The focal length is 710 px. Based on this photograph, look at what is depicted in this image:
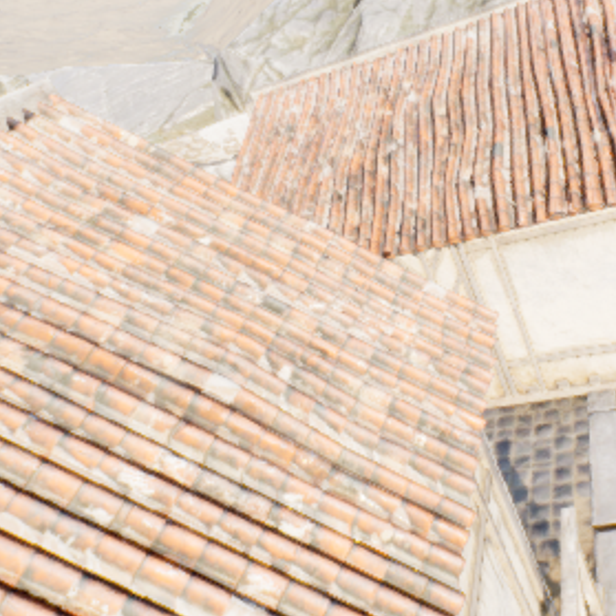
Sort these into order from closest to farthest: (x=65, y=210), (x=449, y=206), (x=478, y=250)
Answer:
(x=65, y=210) < (x=449, y=206) < (x=478, y=250)

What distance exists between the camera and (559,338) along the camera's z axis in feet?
28.5

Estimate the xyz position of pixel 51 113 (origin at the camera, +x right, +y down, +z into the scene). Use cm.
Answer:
(-206, -162, 589)

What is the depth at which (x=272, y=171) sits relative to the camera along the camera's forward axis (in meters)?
9.70

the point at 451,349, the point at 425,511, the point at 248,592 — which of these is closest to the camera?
the point at 248,592

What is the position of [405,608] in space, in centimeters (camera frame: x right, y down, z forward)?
(52, 150, 375)

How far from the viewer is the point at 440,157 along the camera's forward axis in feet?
26.8

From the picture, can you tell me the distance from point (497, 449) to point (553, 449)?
2.33 feet

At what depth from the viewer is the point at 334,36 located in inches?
762

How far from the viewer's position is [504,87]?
27.7 feet

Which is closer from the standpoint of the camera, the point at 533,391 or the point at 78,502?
the point at 78,502

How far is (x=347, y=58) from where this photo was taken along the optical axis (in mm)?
10651

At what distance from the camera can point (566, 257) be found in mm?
8023

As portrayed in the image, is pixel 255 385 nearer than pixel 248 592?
No

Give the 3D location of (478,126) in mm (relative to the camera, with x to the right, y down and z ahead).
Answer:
(2079, -2213, 8196)

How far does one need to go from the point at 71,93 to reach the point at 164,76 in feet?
16.2

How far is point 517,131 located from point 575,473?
157 inches

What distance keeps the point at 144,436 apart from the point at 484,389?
8.02 feet

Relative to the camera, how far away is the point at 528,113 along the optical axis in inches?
309

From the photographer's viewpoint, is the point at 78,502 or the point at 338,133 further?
the point at 338,133

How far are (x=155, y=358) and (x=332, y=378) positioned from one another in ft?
3.75

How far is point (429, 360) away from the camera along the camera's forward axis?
519cm

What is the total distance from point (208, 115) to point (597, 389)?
17.5 metres
